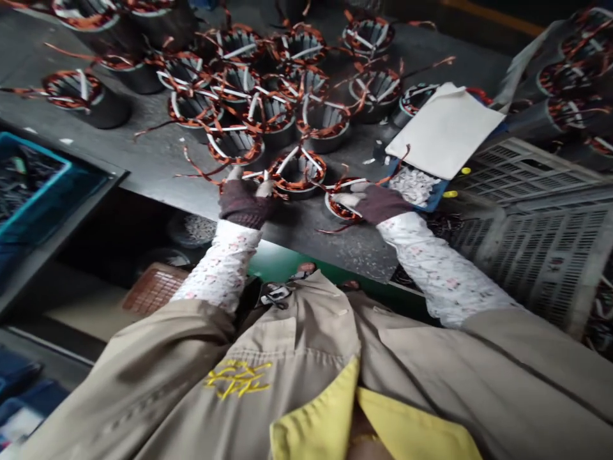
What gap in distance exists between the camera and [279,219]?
1.718ft

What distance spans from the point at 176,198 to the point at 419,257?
1.904ft

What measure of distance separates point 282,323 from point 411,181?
1.708 ft

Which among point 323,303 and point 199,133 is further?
point 199,133

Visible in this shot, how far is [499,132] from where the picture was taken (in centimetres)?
60.4

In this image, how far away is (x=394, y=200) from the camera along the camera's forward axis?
33.3cm

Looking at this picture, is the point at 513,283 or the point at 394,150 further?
the point at 513,283

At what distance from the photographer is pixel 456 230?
1.09 m

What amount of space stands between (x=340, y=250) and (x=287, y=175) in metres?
0.29

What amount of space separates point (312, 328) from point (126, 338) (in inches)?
7.81

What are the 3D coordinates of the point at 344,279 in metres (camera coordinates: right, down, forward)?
(0.229, 0.402, 1.214)

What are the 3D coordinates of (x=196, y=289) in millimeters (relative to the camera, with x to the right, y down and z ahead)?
(-156, 111, 276)

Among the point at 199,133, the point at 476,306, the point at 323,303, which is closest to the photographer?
the point at 476,306

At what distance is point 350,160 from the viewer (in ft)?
1.84

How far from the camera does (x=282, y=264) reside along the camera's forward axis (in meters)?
1.36

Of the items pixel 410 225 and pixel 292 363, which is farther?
pixel 410 225

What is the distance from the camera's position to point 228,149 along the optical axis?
0.53m

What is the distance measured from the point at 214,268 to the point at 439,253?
1.085ft

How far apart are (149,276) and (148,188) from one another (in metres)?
0.50

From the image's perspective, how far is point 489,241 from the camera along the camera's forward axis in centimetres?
89.6

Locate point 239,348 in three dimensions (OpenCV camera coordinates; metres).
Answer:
(-0.071, 0.165, 0.207)

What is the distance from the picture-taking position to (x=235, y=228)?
1.031 feet

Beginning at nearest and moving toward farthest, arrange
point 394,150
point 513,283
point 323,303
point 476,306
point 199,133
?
point 476,306, point 323,303, point 394,150, point 199,133, point 513,283
